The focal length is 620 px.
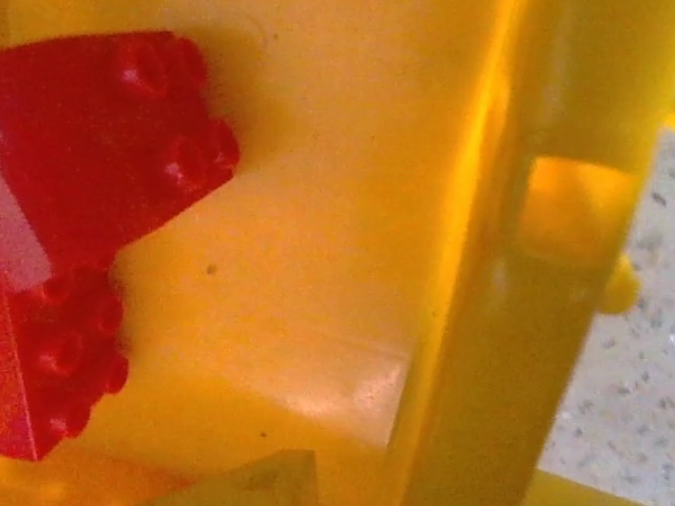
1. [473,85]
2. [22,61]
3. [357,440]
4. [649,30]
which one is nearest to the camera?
[649,30]

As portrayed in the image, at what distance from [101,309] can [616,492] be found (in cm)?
12.1

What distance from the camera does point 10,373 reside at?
0.344 ft

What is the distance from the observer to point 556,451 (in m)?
0.14

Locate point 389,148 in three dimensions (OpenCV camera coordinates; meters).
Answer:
(0.009, -0.018, 0.108)

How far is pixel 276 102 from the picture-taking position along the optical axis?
111 mm

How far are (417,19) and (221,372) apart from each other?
0.08 m

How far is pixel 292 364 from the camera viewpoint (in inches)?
4.97

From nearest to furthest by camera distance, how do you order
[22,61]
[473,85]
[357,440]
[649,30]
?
[649,30] → [22,61] → [473,85] → [357,440]

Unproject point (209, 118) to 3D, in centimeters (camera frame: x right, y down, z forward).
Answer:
(-2.2, -2.3, 10.5)

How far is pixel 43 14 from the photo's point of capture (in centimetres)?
11.7

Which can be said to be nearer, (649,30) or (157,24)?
(649,30)

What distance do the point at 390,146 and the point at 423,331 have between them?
3.5cm

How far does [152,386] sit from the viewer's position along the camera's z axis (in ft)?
0.44

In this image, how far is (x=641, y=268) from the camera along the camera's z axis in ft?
0.39

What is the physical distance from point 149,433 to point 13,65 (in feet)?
0.29

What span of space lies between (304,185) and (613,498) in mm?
72

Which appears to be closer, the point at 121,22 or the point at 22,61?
the point at 22,61

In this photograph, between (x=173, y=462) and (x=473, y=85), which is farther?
(x=173, y=462)

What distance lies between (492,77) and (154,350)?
88 mm

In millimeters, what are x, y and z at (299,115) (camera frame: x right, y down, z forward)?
(-7, -25, 110)

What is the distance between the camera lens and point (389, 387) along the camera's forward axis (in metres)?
0.12

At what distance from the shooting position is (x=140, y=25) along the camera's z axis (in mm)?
113
